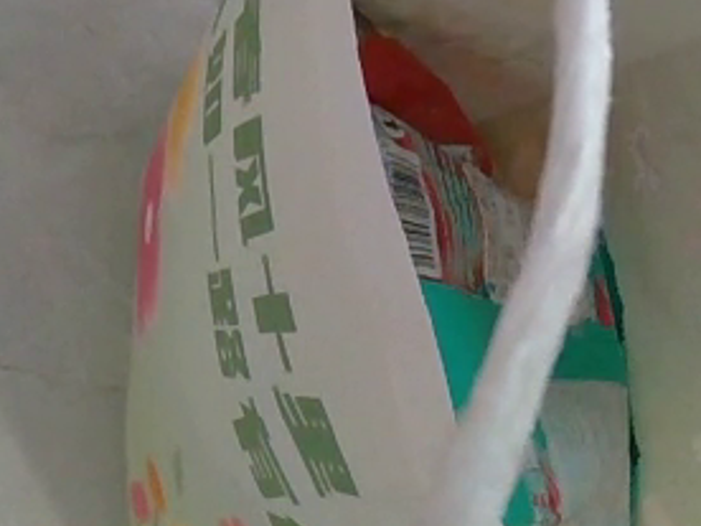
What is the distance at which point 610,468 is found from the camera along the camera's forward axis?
30.4cm

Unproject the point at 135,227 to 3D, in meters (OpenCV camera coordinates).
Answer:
(-0.077, -0.013, 0.367)

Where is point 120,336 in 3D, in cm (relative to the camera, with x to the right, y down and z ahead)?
(-8.1, 2.6, 35.9)

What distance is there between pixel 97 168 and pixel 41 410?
8.7 centimetres

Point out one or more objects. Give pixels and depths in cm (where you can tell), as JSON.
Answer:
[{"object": "red packet", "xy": [422, 120], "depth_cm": 29.6}, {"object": "bag", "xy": [245, 331]}, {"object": "white twisted handle", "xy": [570, 153]}, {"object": "teal packet", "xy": [587, 407], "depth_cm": 30.4}]

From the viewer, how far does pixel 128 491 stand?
33.1 cm

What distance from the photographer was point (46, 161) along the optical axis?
35.6 centimetres

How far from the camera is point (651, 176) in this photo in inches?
12.01

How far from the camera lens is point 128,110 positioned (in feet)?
1.214

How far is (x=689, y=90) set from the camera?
28.2cm

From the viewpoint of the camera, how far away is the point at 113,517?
0.351m

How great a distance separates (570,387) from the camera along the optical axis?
0.989 feet
